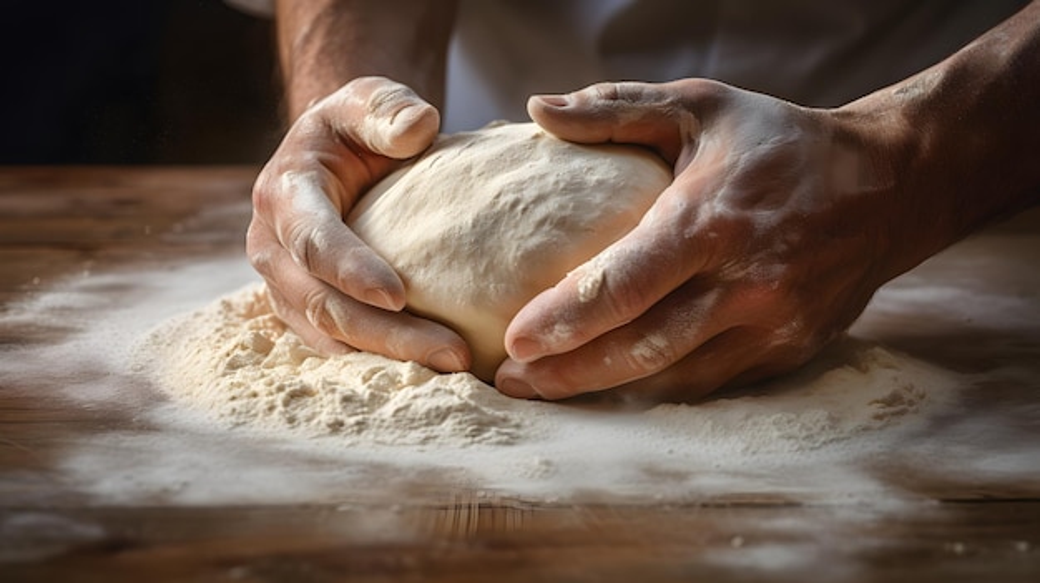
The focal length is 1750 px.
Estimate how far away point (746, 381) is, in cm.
76.2
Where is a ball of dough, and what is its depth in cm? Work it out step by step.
Location: (500, 223)
Endpoints: (391, 263), (663, 163)
Size in pixels = √((663 - 391)² + (263 - 163)²) = 290 px
True size ≈ 12.5 cm
Distance from the camera = focal length × true size / size in pixels = 1750 × 12.5 / 290 = 75.4 cm
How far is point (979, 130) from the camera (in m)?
0.804
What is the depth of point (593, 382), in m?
0.728
